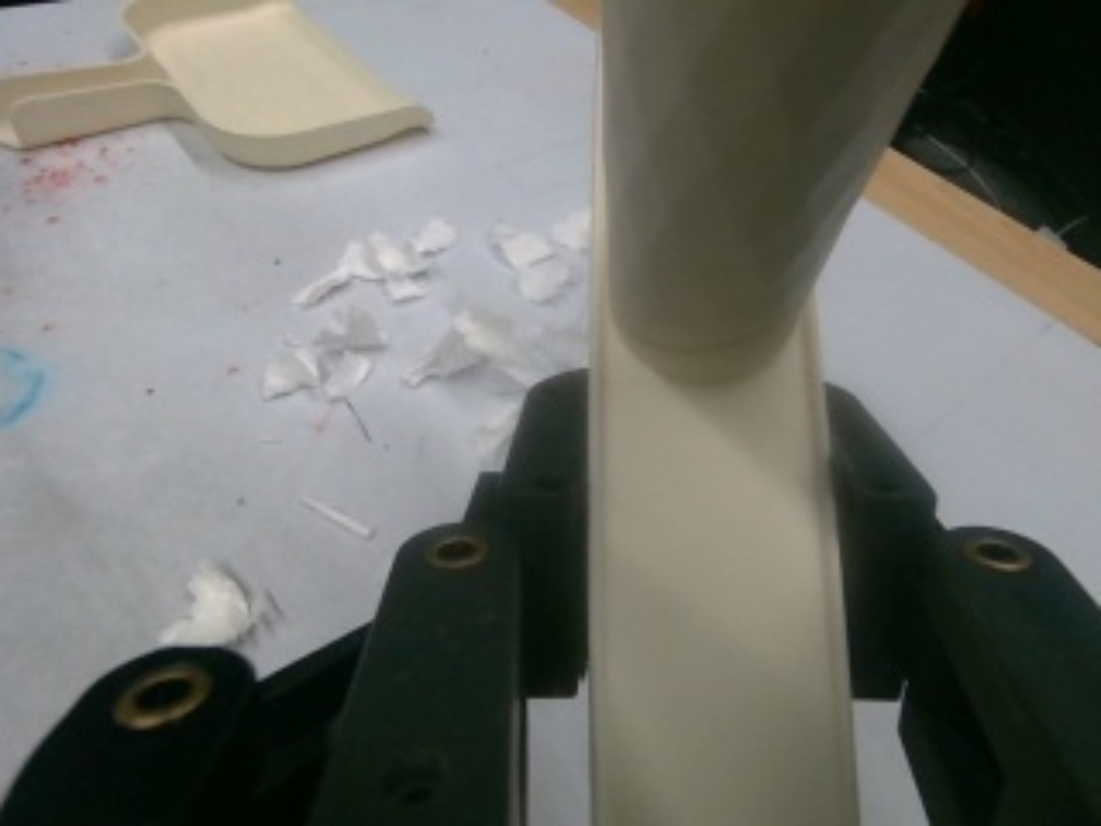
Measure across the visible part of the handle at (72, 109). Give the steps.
Actual size ≈ 3.2 cm
Opposite edges: (67, 71), (77, 135)
Size in the image = √((77 - 67)² + (135 - 71)²) = 65 px
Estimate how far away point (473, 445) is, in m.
0.26
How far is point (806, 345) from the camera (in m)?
0.10
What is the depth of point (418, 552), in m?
0.07
